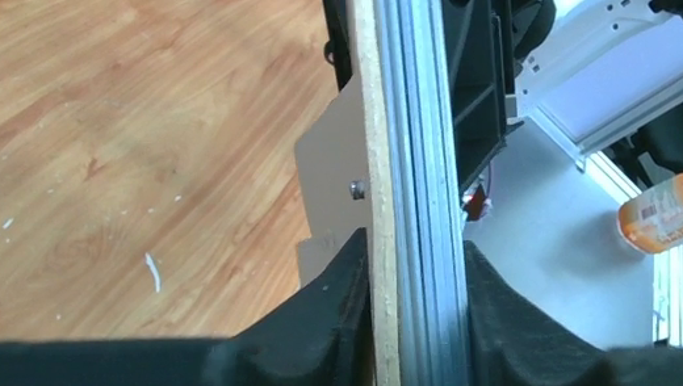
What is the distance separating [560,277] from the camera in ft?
2.513

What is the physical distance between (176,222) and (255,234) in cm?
7.2

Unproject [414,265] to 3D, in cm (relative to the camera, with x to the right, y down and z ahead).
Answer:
(1.2, 1.2, 9.3)

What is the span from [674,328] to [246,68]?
0.770 meters

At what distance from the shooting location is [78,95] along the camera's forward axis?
52.1 cm

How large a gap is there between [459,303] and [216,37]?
0.588 meters

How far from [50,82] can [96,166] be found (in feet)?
0.276

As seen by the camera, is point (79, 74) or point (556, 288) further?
point (556, 288)

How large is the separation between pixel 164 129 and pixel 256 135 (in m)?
0.092

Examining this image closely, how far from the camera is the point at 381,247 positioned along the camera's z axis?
0.091m

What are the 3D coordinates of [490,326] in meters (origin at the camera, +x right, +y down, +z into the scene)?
(0.022, 0.020, 0.083)

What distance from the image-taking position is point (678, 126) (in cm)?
224.8

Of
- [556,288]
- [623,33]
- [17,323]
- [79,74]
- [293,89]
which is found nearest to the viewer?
[17,323]

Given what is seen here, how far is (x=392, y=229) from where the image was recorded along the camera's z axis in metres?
0.092

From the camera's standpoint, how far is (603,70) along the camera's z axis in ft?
2.750

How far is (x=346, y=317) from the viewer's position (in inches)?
3.51

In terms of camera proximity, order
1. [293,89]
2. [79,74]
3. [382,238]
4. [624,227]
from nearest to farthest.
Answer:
1. [382,238]
2. [79,74]
3. [293,89]
4. [624,227]

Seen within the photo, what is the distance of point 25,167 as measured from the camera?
0.473 m

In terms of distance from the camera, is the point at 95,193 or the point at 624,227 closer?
the point at 95,193

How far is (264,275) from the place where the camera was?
0.537m

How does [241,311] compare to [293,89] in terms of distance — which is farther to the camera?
[293,89]

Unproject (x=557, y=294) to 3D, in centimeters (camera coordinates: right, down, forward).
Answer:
(29.6, 14.0, 74.8)

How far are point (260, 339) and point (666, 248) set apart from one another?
0.972 m
